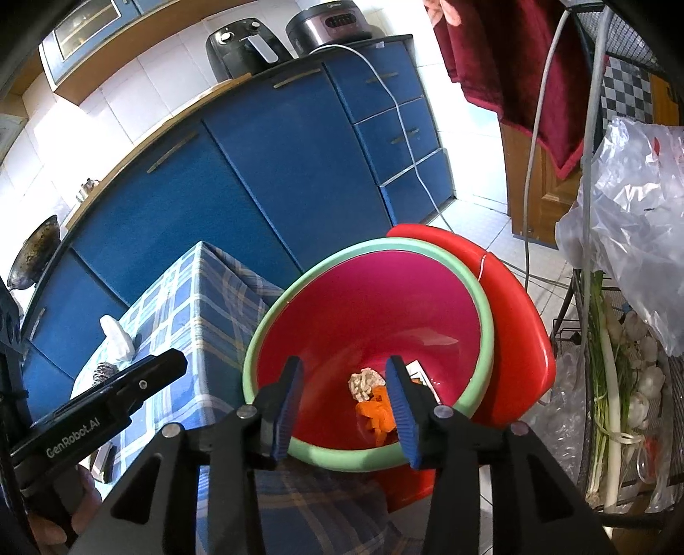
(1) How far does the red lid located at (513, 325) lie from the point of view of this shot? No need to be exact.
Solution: It's about 19 centimetres away.
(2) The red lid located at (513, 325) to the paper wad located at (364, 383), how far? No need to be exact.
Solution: Just about 28 centimetres.
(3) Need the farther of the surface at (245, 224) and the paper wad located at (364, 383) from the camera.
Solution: The surface at (245, 224) lies farther out.
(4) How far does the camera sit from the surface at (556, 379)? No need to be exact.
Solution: Maybe 36 centimetres.
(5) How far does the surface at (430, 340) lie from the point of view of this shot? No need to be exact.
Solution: That's 38 centimetres.
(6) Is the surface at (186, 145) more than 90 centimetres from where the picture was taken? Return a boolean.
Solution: False
